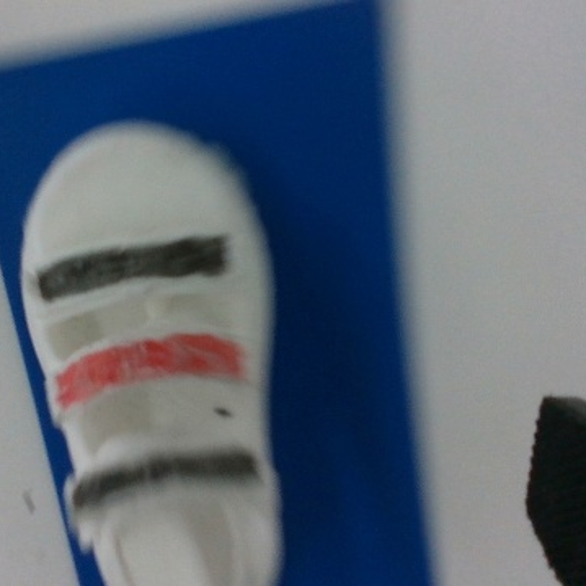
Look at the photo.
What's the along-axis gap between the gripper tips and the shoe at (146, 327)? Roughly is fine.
8 cm
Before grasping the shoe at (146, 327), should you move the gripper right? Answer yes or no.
No
